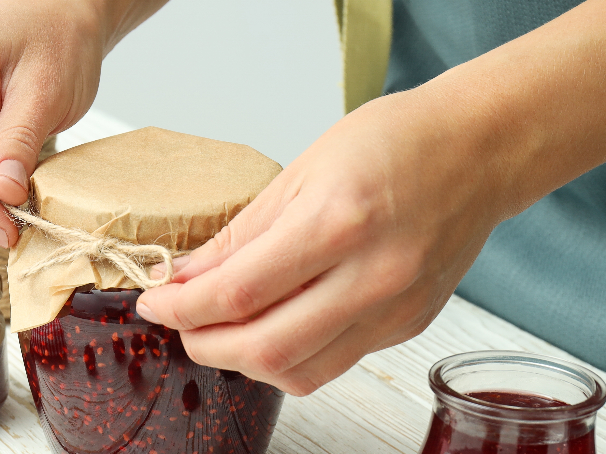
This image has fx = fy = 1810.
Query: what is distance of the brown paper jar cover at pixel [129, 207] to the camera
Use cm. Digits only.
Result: 70.1
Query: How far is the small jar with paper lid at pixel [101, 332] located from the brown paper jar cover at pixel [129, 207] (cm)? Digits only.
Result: 5.6
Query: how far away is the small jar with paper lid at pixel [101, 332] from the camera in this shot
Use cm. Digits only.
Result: 72.6
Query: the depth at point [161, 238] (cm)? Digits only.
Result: 70.1
